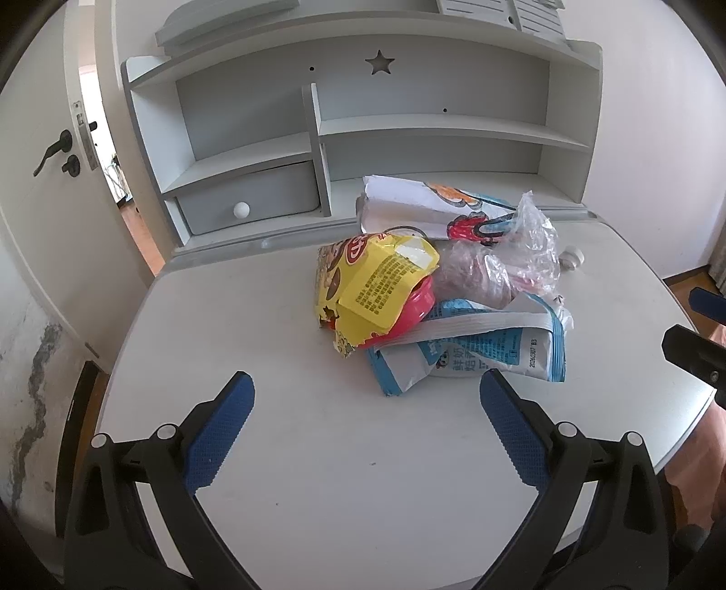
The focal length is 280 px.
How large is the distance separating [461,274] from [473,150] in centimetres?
40.8

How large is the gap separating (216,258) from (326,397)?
27.0cm

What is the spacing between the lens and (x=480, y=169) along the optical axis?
0.51 meters

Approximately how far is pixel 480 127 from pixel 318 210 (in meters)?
0.29

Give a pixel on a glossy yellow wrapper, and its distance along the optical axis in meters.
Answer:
[376, 281], 0.160 meters

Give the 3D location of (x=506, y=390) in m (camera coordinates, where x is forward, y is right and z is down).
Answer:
(0.089, 0.053, 0.035)

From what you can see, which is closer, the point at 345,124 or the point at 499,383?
the point at 499,383

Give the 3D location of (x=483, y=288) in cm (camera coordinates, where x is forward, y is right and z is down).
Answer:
(21.4, 9.7, -0.4)

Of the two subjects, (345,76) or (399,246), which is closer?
(399,246)

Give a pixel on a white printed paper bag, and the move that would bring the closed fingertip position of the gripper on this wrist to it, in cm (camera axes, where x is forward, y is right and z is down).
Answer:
[422, 208], offset (7.1, 4.4, -9.9)

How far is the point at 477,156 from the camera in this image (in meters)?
0.49

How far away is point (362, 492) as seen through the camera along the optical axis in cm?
15.3

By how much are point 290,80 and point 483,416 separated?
535mm

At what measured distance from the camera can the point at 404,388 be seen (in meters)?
0.20

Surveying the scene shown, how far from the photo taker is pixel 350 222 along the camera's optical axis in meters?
0.39

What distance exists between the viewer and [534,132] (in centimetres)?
35.6

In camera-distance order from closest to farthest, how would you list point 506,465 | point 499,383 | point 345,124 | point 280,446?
point 499,383 → point 506,465 → point 280,446 → point 345,124

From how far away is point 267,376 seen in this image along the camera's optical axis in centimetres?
22.2

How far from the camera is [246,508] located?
14.1 centimetres

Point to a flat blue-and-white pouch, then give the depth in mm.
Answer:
(476, 349), 177 mm
